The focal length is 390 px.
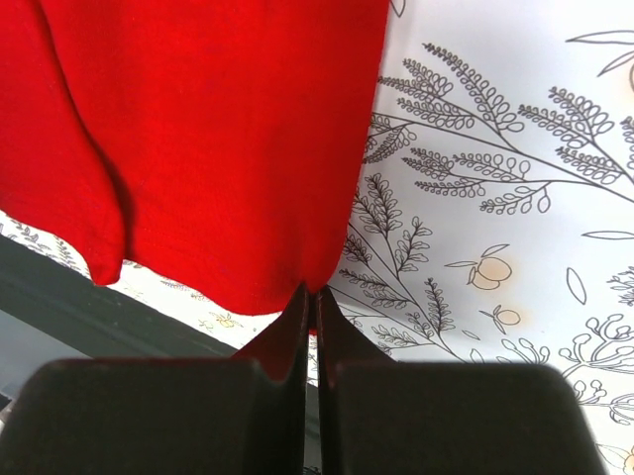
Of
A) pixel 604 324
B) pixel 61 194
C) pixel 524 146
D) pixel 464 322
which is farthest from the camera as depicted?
pixel 61 194

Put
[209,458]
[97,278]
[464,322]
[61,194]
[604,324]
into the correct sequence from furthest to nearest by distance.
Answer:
1. [97,278]
2. [61,194]
3. [464,322]
4. [604,324]
5. [209,458]

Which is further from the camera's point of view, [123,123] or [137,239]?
[137,239]

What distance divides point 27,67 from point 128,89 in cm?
4.2

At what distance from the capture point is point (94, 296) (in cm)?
23.9

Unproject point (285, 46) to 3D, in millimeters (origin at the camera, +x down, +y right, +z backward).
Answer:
(-48, -8, -94)

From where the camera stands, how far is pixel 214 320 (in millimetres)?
199

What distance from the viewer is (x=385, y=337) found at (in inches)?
6.06

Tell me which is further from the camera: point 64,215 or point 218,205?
point 64,215

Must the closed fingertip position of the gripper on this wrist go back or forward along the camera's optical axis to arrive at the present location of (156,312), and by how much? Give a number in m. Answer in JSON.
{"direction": "forward", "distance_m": 0.070}

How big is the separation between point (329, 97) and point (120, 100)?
0.239 feet

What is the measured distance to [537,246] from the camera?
105 mm

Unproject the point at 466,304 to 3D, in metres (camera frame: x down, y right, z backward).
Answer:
(0.020, 0.049, -0.127)

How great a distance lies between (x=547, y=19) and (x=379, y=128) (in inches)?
1.63

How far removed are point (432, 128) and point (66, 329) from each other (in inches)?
12.35

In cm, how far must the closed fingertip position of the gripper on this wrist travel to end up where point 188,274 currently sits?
5.8

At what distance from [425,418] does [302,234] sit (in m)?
0.101

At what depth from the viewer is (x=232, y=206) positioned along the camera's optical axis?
0.437 feet

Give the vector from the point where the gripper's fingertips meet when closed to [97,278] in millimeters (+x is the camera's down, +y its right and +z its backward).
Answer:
(-1, -106, -39)

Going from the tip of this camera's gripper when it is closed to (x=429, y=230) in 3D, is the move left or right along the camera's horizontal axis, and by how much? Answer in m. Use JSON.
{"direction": "right", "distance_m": 0.035}

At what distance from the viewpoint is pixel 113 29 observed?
0.362 feet

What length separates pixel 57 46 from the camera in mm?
121

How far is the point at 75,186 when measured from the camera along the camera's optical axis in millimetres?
159

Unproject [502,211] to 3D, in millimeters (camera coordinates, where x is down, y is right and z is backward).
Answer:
(-8, 49, -103)

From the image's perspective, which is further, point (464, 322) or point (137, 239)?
point (137, 239)

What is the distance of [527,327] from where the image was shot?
0.123m

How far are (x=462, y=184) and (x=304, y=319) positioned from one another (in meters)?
0.055
